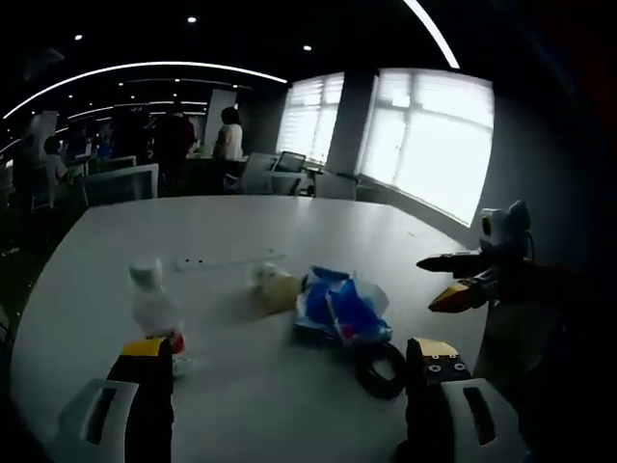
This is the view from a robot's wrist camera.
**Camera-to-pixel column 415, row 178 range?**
7.1 feet from the camera.

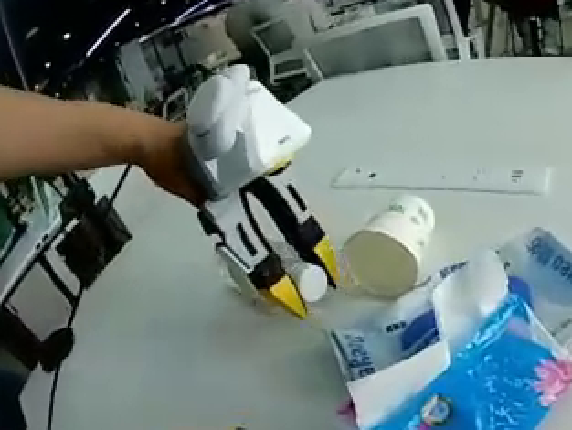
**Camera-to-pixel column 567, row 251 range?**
0.8 feet from the camera.

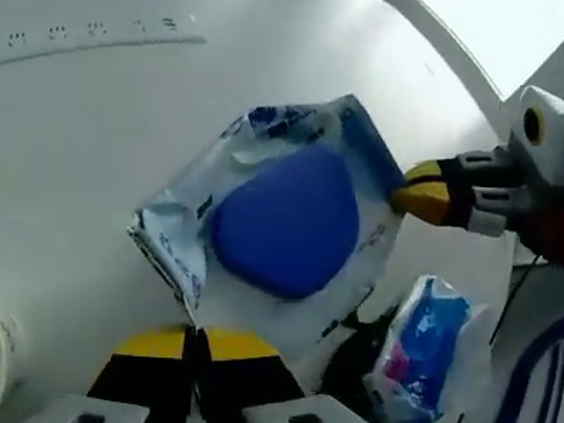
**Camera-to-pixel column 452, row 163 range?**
0.7 feet from the camera.

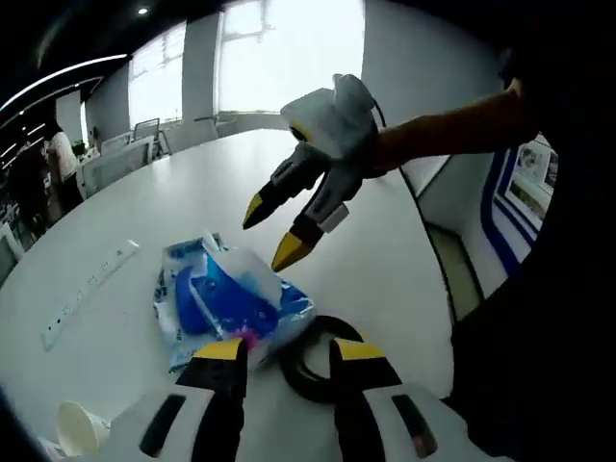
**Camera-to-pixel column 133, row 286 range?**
0.8 feet from the camera.

